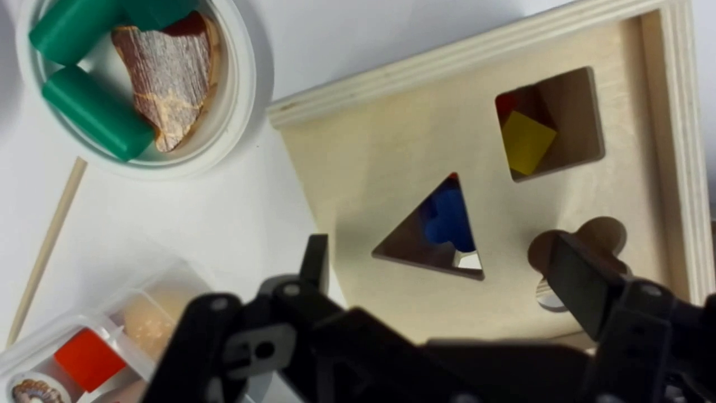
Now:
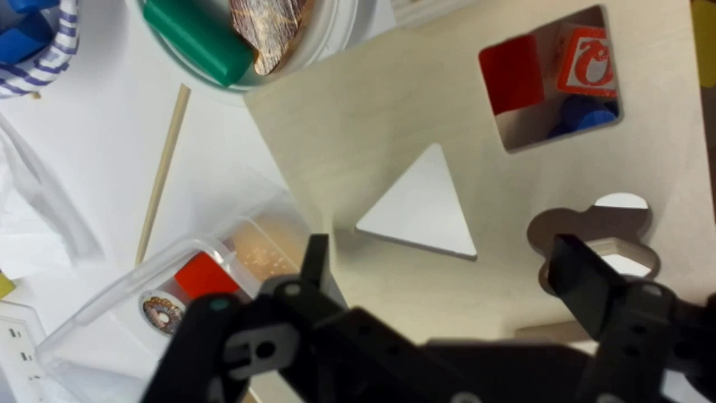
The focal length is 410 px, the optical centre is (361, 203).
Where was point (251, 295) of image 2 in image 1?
[138, 370]
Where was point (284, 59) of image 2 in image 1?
[185, 139]
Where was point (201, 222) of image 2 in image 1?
[89, 295]
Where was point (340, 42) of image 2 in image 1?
[239, 127]
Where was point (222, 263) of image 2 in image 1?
[108, 339]
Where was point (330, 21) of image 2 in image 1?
[229, 109]
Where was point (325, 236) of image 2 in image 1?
on the gripper
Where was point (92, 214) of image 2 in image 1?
out of view
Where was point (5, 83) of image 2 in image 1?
out of view
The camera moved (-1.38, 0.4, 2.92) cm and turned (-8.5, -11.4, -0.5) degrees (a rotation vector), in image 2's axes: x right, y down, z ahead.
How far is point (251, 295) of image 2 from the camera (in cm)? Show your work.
Same point in image 1: (138, 370)
Lens distortion: small
Without the rotation = (138, 370) rotated by (8.5, 11.4, 0.5) degrees = (241, 291)
Parallax in x = 241 - 251 = -10 px
Pixels from centre = 241 - 361 = -120 px
Depth = (focal length * move right - pixels from centre * move ahead) / parallax = (410 * (-1.38) - (-120) * 2.92) / (-10) = (-565.8 - (-350.4)) / (-10) = -215.4 / (-10) = 21.5 cm
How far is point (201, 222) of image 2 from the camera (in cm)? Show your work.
Same point in image 1: (89, 295)
Lens distortion: small
Without the rotation = (89, 295) rotated by (8.5, 11.4, 0.5) degrees = (198, 225)
Parallax in x = 198 - 201 = -3 px, too small to triangulate
Depth ≈ 35.3 cm
